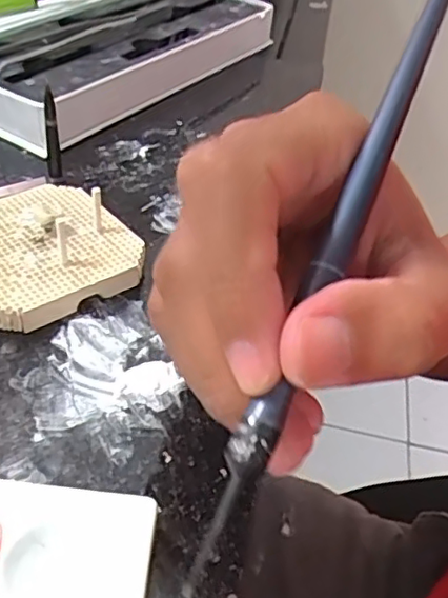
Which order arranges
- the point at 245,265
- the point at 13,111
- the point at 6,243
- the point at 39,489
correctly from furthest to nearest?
the point at 13,111
the point at 6,243
the point at 39,489
the point at 245,265

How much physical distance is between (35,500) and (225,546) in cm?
5.0

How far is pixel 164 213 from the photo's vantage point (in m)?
0.276

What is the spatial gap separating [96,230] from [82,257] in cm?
1.8

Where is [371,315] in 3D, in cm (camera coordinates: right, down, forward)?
(2.9, 0.3, 12.8)

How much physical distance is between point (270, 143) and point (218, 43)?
0.928 ft

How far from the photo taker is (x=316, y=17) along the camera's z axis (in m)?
0.561

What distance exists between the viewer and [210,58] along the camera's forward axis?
1.265 feet

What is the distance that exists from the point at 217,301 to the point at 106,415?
0.081 m

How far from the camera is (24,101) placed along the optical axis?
29.0cm

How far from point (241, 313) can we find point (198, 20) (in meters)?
0.323

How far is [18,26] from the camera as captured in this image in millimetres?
365

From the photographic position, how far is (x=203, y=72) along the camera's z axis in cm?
38.6

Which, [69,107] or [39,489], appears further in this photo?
[69,107]

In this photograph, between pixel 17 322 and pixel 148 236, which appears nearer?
pixel 17 322

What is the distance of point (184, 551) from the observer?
0.161 meters

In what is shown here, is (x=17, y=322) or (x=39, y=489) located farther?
(x=17, y=322)

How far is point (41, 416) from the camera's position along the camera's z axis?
7.43 inches

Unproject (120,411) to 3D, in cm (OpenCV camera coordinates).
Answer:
(-3.2, 3.5, 19.4)

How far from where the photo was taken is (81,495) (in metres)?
0.159

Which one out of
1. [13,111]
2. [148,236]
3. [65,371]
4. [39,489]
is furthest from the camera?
[13,111]

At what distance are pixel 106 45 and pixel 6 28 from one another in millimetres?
62

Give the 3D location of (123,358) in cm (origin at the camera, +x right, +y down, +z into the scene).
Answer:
(-3.4, 2.0, 21.0)
